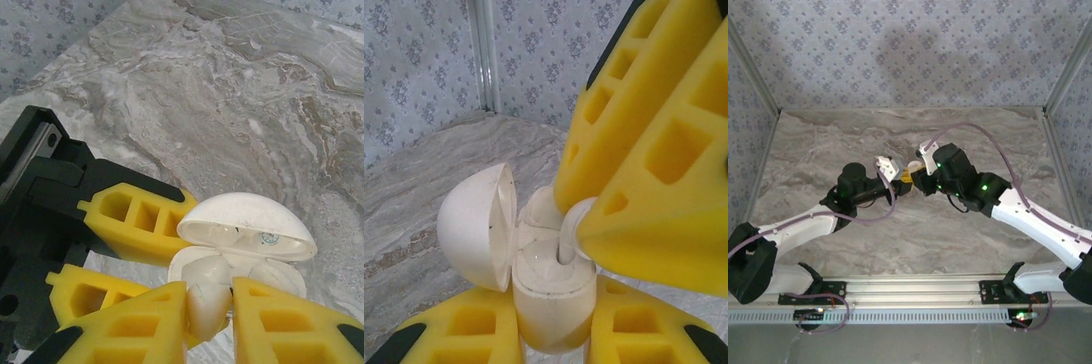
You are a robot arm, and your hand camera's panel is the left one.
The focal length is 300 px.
Compared with the half-hidden earbud at pixel (207, 311), is pixel (335, 298) farther from the camera? Yes or no?

Yes.

What's the depth of pixel (298, 235) in this frame? Tell me briefly.

It's roughly 9.3 centimetres from the lens.

What's nearer the camera in this picture, pixel (28, 99) or pixel (0, 353)? Tell me briefly.

Looks like pixel (0, 353).

distance pixel (218, 230) and the half-hidden earbud at pixel (207, 311)
Tell me briefly.

approx 2.6 centimetres

